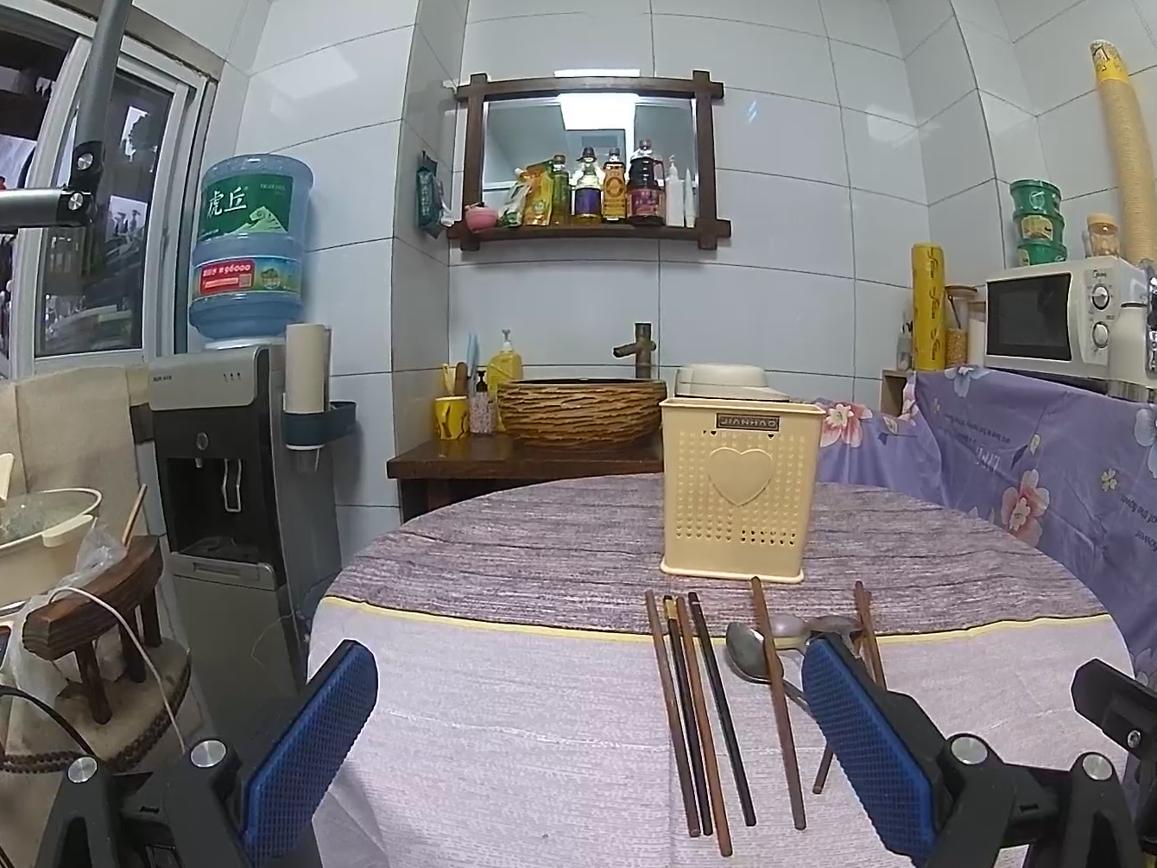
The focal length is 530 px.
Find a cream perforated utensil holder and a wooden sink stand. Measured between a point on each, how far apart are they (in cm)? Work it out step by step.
Cream perforated utensil holder: at (733, 491), depth ≈ 44.2 cm
Wooden sink stand: at (531, 460), depth ≈ 103.7 cm
Difference in the image plane ≈ 24.4 cm
Depth difference = 103.7 − 44.2 = 59.5 cm
Straight-line distance = √(difference in the image plane² + depth difference²) = √(24.4² + 59.5²) = 64.3 cm
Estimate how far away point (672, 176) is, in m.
1.230
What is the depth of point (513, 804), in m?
0.212
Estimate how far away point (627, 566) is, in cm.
49.9
